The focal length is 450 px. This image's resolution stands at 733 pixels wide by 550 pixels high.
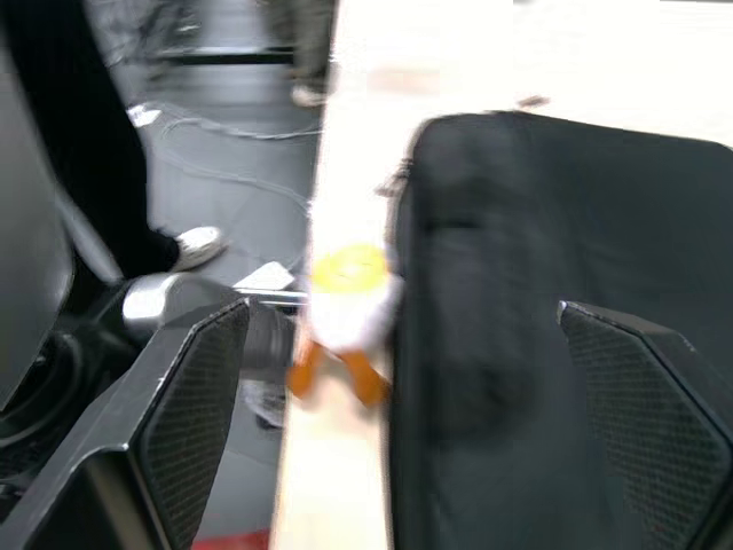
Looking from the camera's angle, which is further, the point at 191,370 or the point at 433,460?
the point at 433,460

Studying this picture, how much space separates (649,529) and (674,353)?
2.9cm

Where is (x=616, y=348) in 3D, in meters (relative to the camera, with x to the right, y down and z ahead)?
(0.046, 0.014, 0.082)

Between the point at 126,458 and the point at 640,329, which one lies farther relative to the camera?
the point at 640,329

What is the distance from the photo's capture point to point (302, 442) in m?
0.23

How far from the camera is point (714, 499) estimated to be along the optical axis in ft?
0.20

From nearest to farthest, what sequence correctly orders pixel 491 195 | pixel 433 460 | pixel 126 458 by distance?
pixel 126 458
pixel 433 460
pixel 491 195

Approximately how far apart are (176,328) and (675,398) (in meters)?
0.08

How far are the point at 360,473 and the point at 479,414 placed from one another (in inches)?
2.75

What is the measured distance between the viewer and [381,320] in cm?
24.5

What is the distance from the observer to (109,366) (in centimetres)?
35.4

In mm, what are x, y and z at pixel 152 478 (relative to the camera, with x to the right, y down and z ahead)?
(-29, 28, 61)

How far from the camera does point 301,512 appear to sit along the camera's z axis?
0.21 m

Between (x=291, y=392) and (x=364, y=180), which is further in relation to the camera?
(x=364, y=180)

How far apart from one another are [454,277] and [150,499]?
20.4 centimetres

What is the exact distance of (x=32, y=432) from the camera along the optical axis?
0.944 feet

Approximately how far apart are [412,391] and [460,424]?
2.8 centimetres

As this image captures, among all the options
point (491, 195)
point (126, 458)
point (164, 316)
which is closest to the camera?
point (126, 458)

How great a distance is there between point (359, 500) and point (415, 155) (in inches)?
8.93

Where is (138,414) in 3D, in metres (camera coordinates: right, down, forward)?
(-0.031, 0.019, 0.061)

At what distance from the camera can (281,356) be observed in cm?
58.3

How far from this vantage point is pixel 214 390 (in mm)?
82

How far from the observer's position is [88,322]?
37.4 cm
